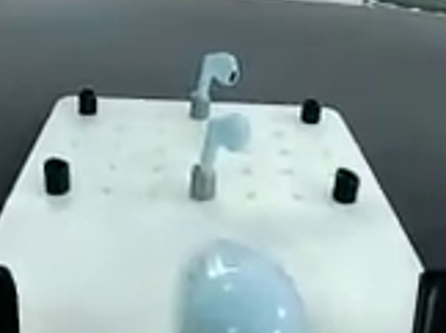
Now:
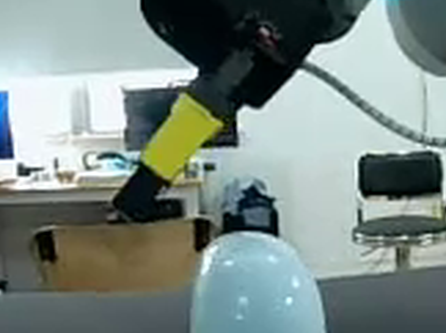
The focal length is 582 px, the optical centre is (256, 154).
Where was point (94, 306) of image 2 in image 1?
[125, 1]
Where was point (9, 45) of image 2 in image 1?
out of view
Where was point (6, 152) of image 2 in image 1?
out of view
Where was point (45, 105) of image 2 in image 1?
out of view
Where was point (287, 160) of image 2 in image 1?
out of view
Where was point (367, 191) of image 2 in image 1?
out of view
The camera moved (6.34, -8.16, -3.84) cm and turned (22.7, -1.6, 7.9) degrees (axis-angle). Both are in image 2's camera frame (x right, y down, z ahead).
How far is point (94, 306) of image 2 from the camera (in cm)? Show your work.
Same point in image 1: (125, 1)
Lens distortion: too large to triangulate
Depth by eye ≈ 65.1 cm
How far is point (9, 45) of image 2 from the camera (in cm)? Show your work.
Same point in image 1: out of view, so can't triangulate
Depth by eye ≈ 263.4 cm
